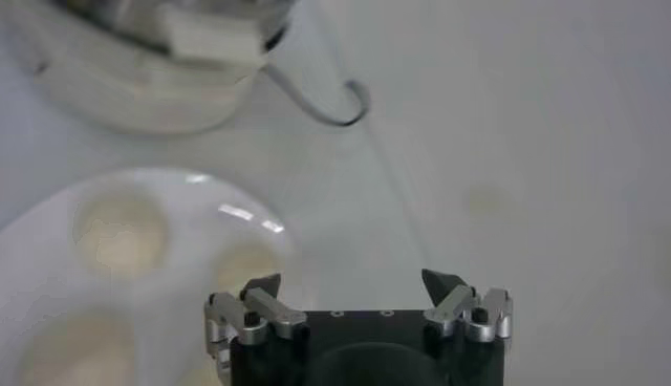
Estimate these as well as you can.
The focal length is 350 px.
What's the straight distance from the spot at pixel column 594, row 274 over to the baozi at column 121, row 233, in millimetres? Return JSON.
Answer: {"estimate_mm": 552}
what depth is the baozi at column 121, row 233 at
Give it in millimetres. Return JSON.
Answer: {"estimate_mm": 356}
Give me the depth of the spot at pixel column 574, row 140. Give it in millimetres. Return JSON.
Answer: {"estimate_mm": 417}
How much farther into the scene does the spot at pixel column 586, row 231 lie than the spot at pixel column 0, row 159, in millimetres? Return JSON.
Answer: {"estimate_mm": 86}
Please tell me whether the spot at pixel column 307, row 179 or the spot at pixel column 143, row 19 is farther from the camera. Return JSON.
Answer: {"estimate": "spot at pixel column 307, row 179"}
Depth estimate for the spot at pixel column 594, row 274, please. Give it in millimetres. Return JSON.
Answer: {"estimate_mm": 425}
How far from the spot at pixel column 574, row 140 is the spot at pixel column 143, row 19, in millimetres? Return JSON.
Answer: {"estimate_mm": 471}
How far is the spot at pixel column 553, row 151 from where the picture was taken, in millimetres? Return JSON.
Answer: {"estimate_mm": 436}
